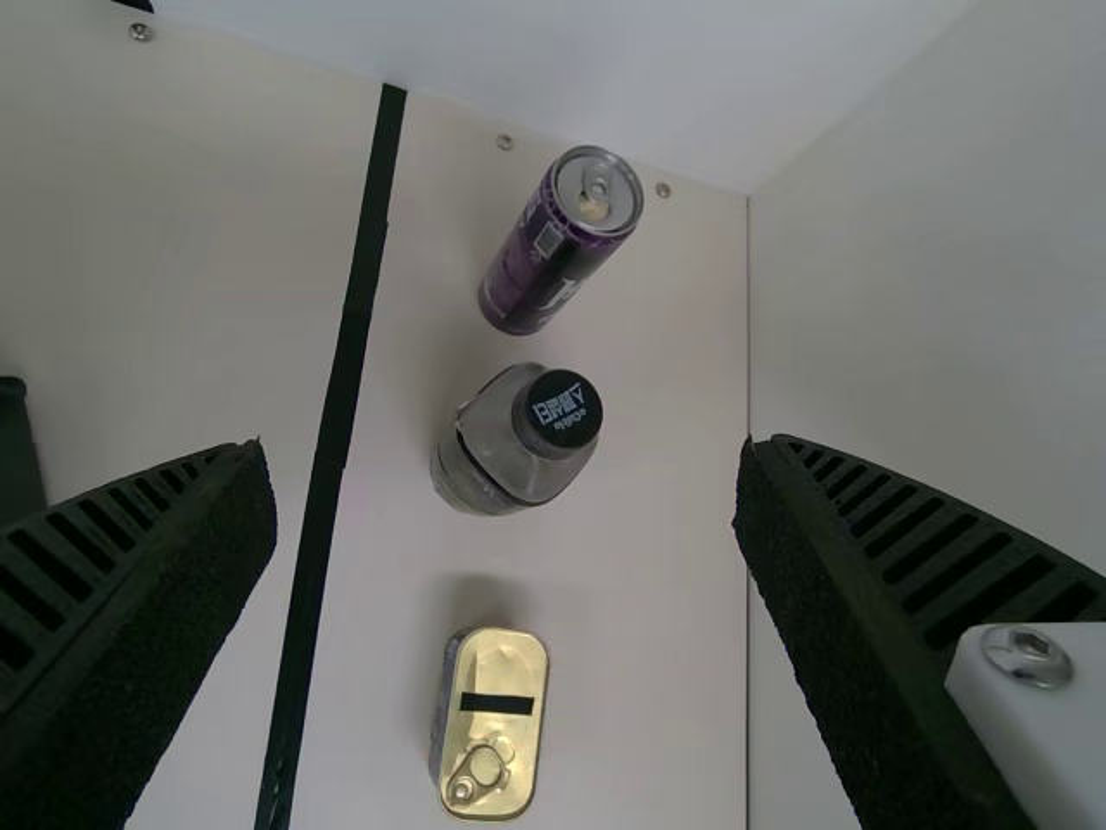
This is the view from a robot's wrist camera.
The span of the purple can seen at x=581, y=215 from edge to edge is 52 millimetres.
The shiny metal screw seen at x=1027, y=656 lies at a distance from the bottle seen at x=524, y=436 of about 259 millimetres.
Between the bottle seen at x=524, y=436 and the purple can seen at x=581, y=215, the one lying at greater depth is the purple can.
